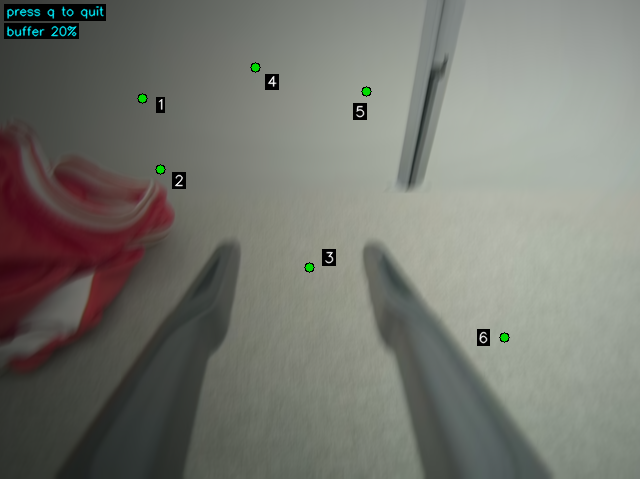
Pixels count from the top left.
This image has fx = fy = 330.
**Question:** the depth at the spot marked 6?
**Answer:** roughly 22.8 centimetres

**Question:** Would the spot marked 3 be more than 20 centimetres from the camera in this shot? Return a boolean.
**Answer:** true

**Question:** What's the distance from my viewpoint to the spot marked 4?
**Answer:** roughly 60.5 centimetres

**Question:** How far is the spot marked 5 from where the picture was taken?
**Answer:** roughly 64.0 centimetres

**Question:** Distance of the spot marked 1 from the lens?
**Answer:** roughly 62.3 centimetres

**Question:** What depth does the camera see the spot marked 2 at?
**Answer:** roughly 70.5 centimetres

